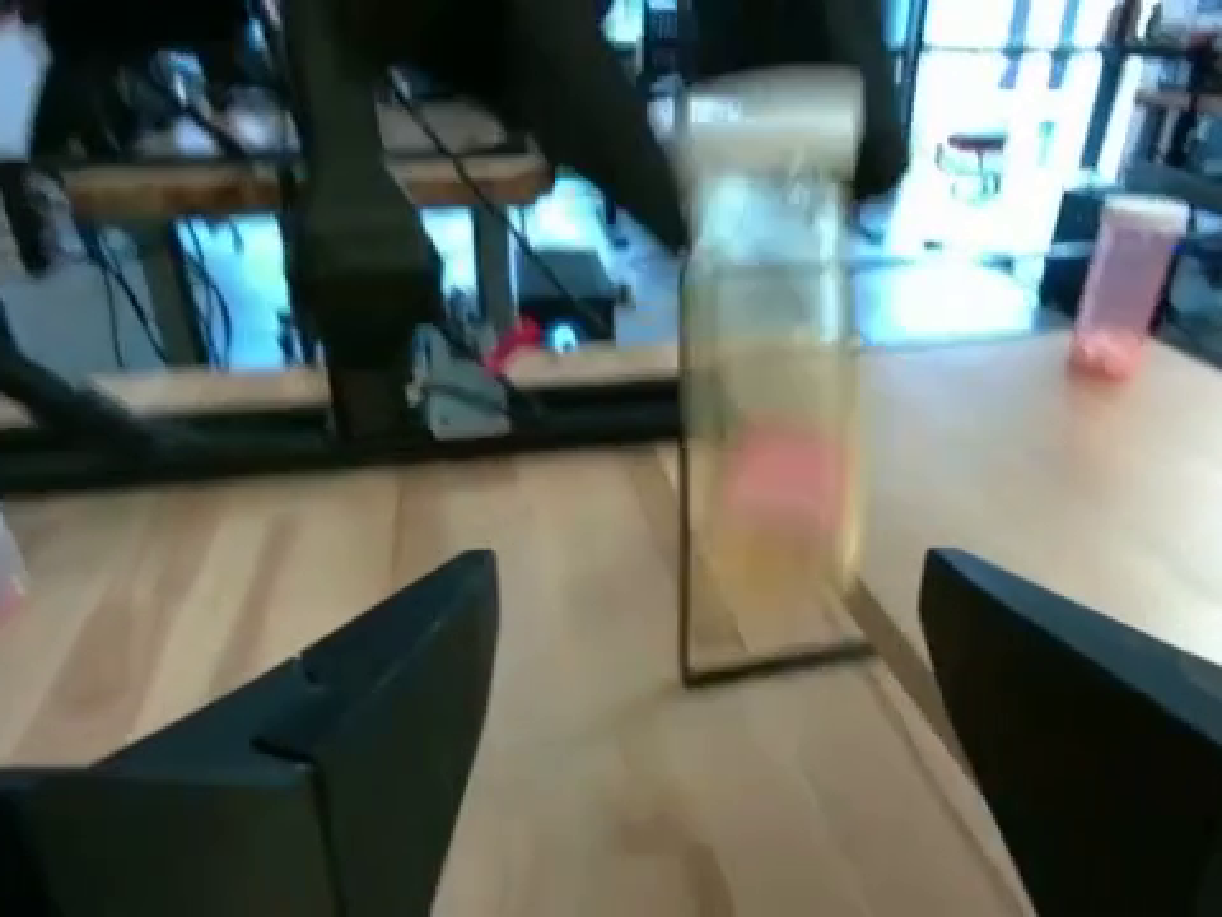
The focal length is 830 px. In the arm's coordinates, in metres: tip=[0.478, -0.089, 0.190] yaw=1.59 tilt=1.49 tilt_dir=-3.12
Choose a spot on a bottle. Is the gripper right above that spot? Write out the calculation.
Bottle: at (772, 123)
Spot straight below the gripper: (731, 589)
Error right in the image ~ 0.002 m
Error up in the image ~ 0.015 m
Image right, in the arm's axes = (cos(yaw), sin(yaw)) = (cos(1.59), sin(1.59)) = (-0.019, 1.000)
Image up, in the arm's axes = (-sin(yaw), cos(yaw)) = (-1.000, -0.019)
Move = error right * image right + error up * image up = 0.002 * (-0.019, 1.000) + 0.015 * (-1.000, -0.019) = (-0.015, 0.002) m
New position = tip + move = (0.478, -0.089) + (-0.015, 0.002) = (0.463, -0.087) m
Distance to move = sqrt((-0.015)**2 + 0.002**2) = 0.015 m
Lined up (within 0.02 m)? 0.015 < 0.02, so yes
